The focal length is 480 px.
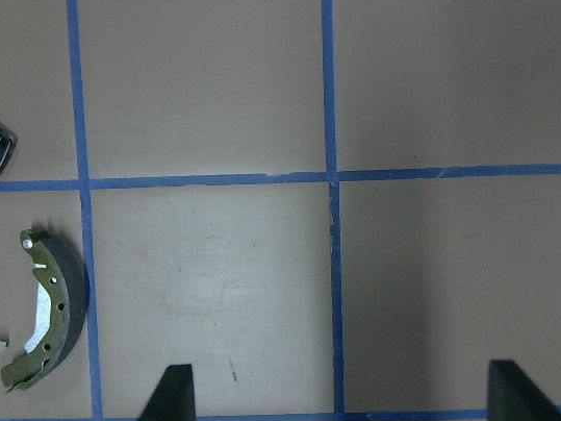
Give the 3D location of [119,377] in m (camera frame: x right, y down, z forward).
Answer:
(-0.160, 0.166, 0.490)

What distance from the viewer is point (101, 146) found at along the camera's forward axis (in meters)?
0.468

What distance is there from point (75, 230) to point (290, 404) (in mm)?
271

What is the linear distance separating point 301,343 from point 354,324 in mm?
55

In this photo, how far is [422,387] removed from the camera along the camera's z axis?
47.5cm

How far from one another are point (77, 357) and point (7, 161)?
0.667ft

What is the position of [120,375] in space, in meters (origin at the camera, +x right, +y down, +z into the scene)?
(-0.159, 0.163, 0.489)

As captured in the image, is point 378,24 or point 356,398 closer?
point 378,24

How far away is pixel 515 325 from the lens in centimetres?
46.5

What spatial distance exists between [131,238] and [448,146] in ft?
1.038

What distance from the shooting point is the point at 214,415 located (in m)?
0.488

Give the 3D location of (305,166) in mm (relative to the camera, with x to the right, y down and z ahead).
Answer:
(24, -42, 460)

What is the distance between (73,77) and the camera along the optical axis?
18.23 inches

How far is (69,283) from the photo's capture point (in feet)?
1.514

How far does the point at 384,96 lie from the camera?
450mm

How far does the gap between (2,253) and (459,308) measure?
44.9cm

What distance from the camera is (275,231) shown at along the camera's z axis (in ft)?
1.534

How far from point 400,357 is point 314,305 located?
0.099 m

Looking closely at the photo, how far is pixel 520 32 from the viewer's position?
0.438 metres
